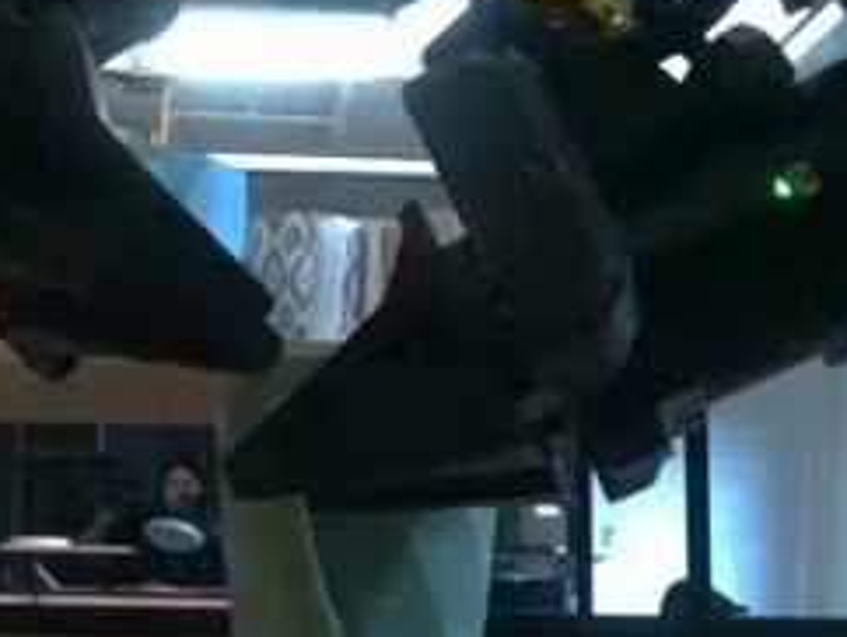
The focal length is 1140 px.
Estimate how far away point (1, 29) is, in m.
0.250
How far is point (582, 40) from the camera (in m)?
0.244
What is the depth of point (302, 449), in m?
0.268
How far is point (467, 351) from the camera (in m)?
0.229
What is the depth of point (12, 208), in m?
0.259
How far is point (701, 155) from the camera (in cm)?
24.4
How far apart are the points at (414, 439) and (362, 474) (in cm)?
1.6
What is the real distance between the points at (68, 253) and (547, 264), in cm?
11.7
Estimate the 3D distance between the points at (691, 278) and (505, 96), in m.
0.072
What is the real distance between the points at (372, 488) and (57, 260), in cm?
10.2
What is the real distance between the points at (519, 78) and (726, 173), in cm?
7.2
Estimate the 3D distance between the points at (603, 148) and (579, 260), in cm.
8.0
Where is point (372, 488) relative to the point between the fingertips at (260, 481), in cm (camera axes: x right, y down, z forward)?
2.9, 0.2, 0.4
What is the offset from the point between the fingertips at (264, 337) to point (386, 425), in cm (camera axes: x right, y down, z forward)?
2.7, 2.2, -1.7
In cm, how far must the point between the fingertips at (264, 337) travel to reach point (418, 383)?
4.1
